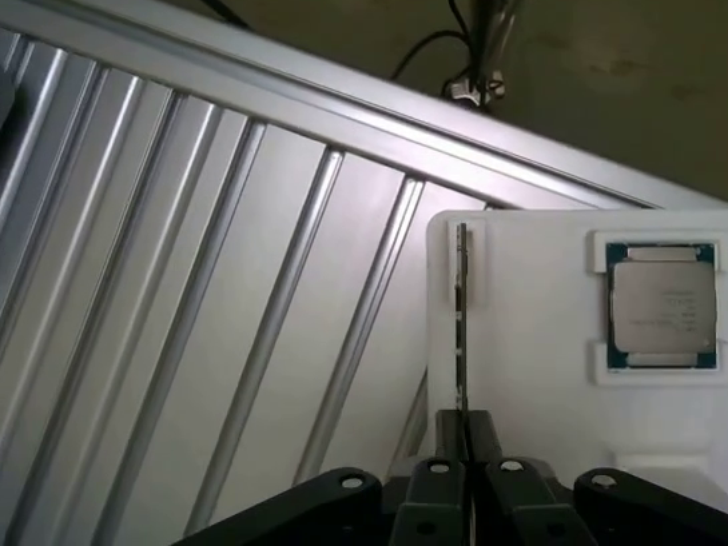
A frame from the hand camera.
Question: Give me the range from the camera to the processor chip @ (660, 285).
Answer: Approx. 21.9 cm.

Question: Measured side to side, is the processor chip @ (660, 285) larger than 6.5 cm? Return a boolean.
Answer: False

